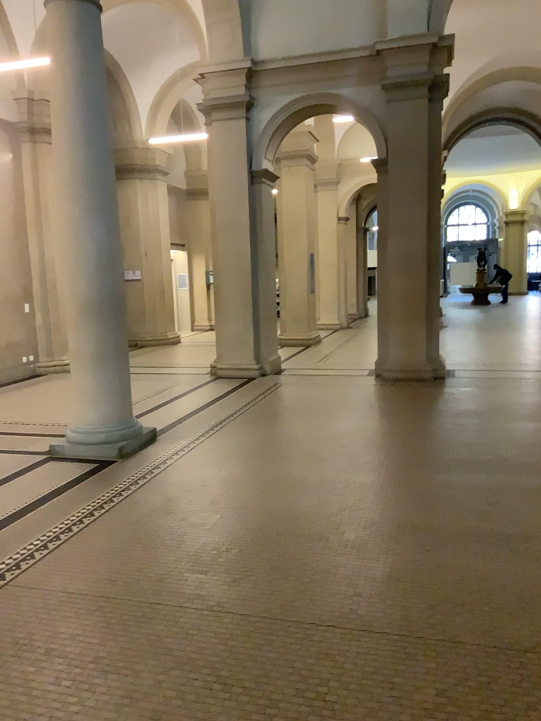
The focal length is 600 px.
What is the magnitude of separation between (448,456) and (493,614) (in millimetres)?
2225

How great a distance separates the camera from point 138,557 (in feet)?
11.0

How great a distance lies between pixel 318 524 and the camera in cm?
374

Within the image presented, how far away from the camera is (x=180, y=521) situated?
12.6 feet

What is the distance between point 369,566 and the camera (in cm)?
318

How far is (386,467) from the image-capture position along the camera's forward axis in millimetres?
4688

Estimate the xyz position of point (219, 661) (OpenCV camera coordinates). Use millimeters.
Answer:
(-201, 1255, 2428)

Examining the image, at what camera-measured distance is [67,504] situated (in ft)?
13.7

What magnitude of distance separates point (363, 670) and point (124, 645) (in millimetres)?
1011

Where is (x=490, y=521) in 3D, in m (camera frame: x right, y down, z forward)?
(1.36, 1.03, 3.67)

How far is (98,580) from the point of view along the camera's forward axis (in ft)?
10.2

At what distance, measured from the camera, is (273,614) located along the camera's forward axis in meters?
2.76

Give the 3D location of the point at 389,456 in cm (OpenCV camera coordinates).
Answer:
(98, 85, 493)

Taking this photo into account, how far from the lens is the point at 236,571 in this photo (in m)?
3.16

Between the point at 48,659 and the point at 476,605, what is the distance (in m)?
1.90

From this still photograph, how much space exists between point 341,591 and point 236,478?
1.77 meters
